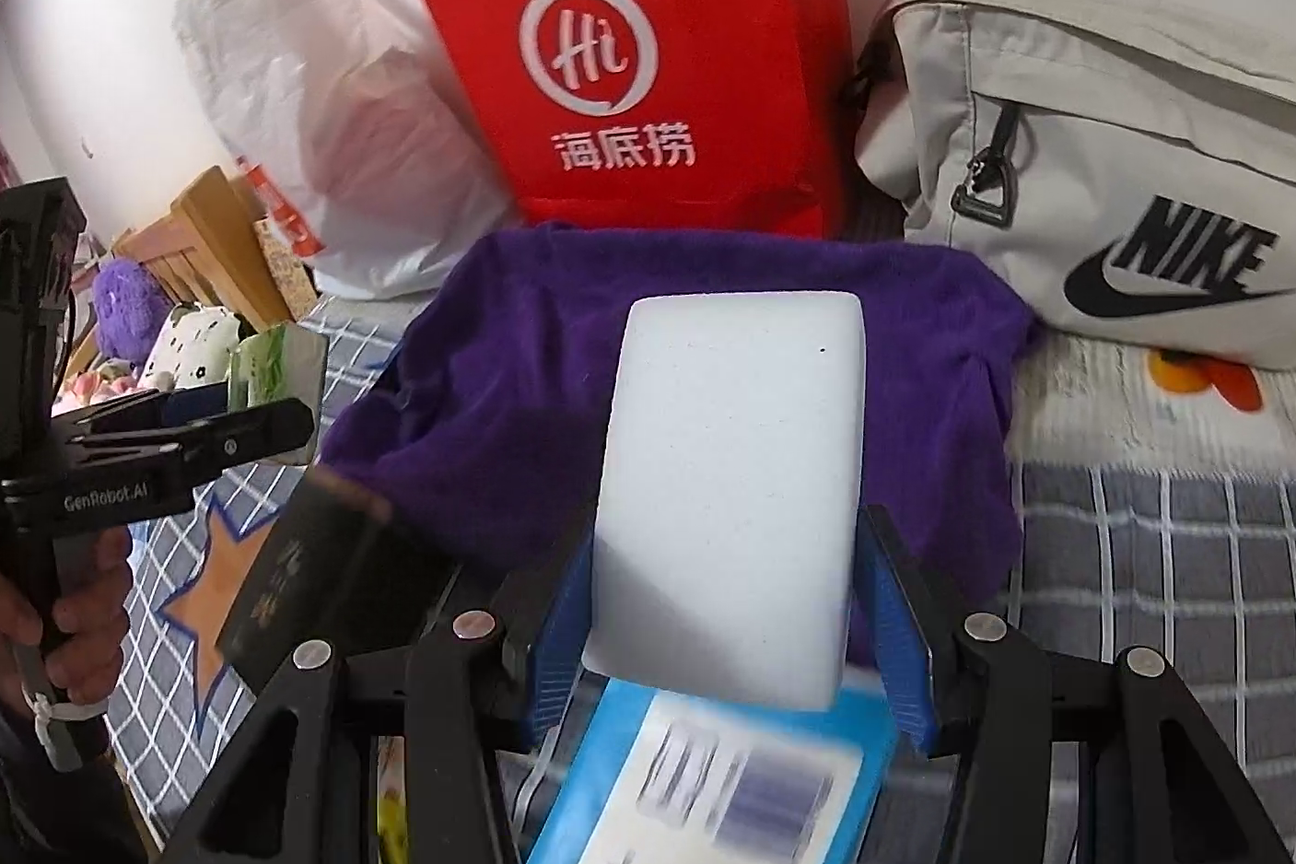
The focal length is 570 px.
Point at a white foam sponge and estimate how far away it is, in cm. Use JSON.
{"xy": [730, 478], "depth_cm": 10.5}
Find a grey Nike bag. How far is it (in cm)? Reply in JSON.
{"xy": [1166, 175], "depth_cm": 19.2}
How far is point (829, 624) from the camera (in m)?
0.095
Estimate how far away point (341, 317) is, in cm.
42.0
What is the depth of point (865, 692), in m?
0.139
